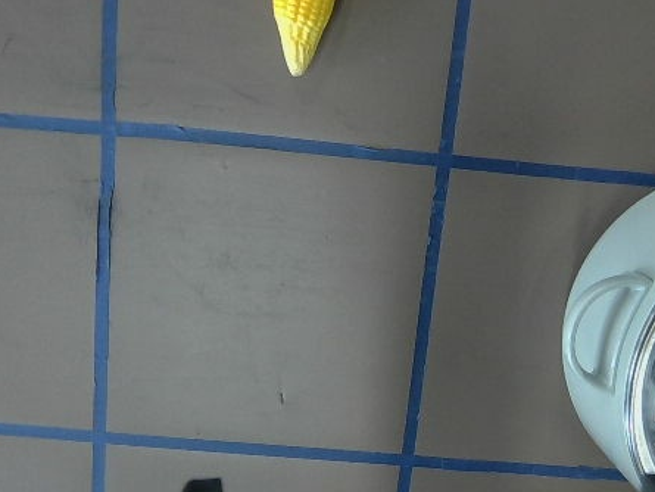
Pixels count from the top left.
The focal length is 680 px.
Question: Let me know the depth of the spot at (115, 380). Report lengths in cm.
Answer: 53.1 centimetres

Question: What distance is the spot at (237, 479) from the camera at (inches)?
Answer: 21.5 inches

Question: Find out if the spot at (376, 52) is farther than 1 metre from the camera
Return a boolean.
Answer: False

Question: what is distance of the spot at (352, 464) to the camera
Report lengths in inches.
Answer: 21.2 inches

